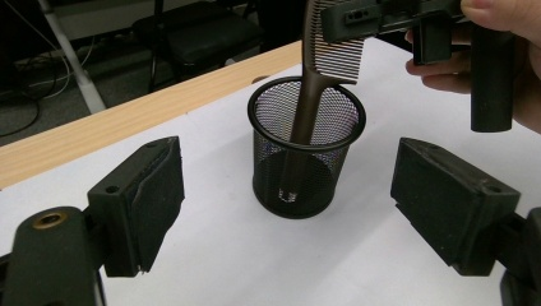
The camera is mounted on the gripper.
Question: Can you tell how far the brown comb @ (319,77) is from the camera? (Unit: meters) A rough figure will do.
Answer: 0.23 m

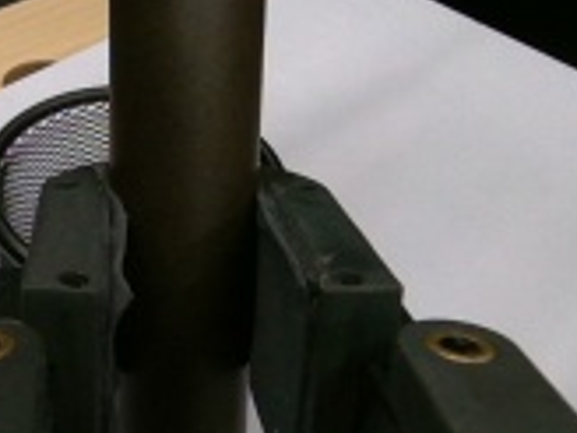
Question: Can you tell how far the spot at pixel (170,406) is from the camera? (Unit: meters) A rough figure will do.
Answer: 0.09 m

